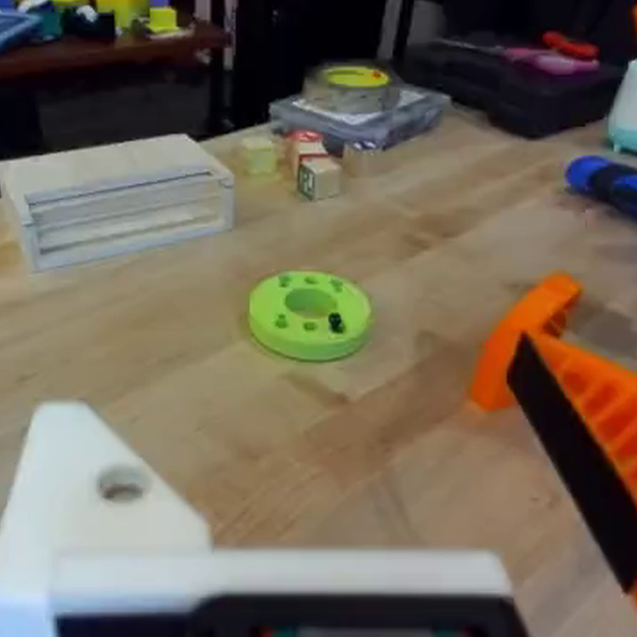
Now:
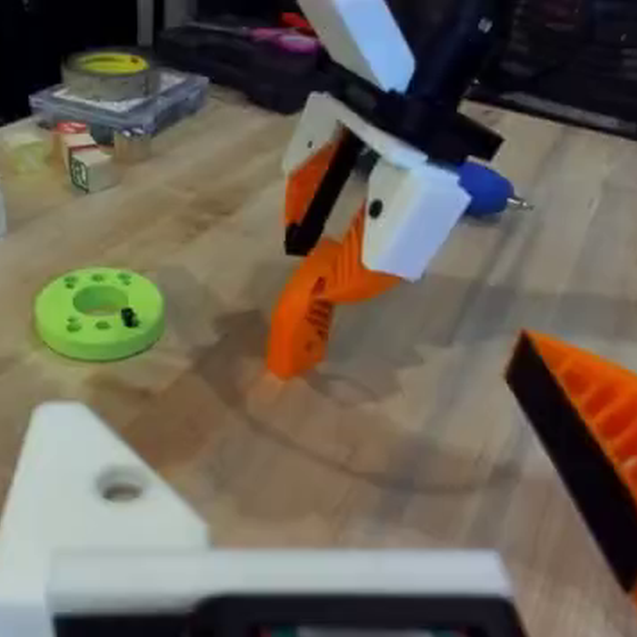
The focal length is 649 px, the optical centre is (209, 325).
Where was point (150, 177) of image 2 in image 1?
[375, 191]
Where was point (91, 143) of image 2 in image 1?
[322, 152]
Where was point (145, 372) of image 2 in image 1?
[343, 377]
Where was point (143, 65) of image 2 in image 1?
[385, 79]
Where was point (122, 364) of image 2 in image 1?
[321, 367]
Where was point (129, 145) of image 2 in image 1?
[358, 157]
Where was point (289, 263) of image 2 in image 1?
[511, 292]
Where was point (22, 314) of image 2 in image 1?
[236, 305]
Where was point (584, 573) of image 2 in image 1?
out of view
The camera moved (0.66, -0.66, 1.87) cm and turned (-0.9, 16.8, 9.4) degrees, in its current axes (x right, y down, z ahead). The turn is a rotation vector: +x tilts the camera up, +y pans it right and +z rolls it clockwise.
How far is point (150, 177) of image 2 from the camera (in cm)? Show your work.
Same point in image 1: (375, 191)
Lens distortion: small
Without the rotation = (375, 191) rotated by (0.9, -16.8, -9.4) degrees = (158, 175)
Shift in x = 158 − 150 = 8 px, too small to triangulate
Depth ≈ 65.6 cm
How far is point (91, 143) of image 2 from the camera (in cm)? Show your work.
Same point in image 1: (322, 152)
Lens distortion: small
Without the rotation = (322, 152) rotated by (0.9, -16.8, -9.4) degrees = (100, 141)
Shift in x = 100 − 91 = 9 px, too small to triangulate
Depth ≈ 63.4 cm
